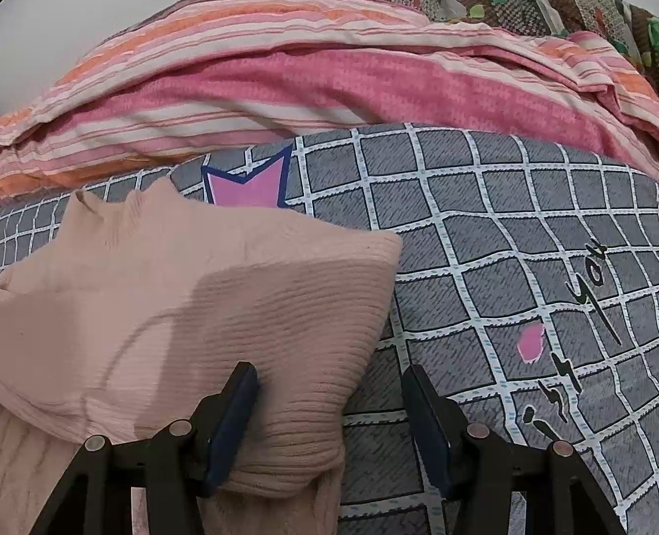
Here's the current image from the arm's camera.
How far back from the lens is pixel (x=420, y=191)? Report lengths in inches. 7.7
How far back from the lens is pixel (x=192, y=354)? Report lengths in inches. 4.9
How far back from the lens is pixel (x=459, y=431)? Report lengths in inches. 2.7
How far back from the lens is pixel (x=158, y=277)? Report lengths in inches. 6.7
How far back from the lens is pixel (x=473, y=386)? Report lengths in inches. 4.5
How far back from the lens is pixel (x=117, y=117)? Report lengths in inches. 9.1
